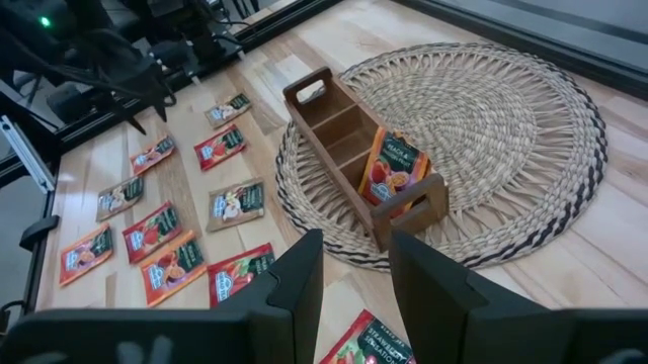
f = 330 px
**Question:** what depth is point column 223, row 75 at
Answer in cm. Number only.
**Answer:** 66.1

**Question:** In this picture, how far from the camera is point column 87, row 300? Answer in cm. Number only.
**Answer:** 39.6

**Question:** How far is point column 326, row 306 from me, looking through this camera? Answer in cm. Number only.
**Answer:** 30.7

